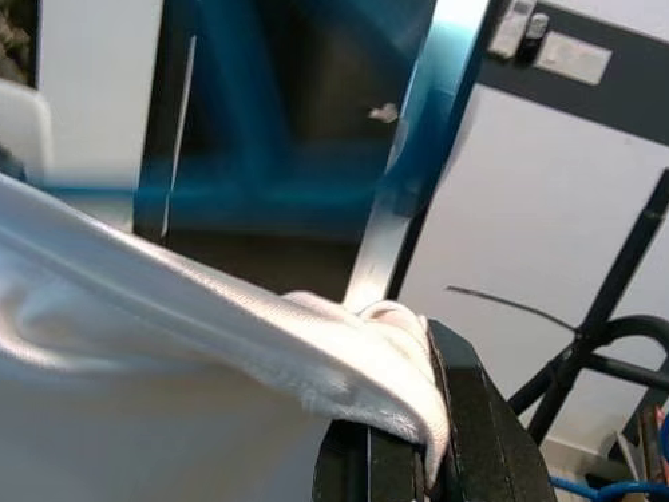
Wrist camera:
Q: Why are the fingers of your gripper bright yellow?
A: My gripper's fingers aren't yellow; they're black.
Q: What distance is the point at (345, 422) from the camera at in centimetres? No need to be exact. Don't use digits.
A: seven centimetres
Q: How far from the camera would you say the white cloth seen at (391, 352) is in centimetres? No need to be exact. Don't use digits.
A: eight centimetres
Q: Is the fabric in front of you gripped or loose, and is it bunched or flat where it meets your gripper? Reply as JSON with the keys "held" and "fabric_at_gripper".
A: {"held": "gripped", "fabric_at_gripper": "bunched"}
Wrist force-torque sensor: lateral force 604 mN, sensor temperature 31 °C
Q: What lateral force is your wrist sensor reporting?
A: 604 mN
Q: How far away from the viewer does the point at (415, 347) sit in centimetres? No need to be exact. Don't use digits.
A: eight centimetres
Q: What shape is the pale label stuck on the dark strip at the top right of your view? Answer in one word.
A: Rectangular
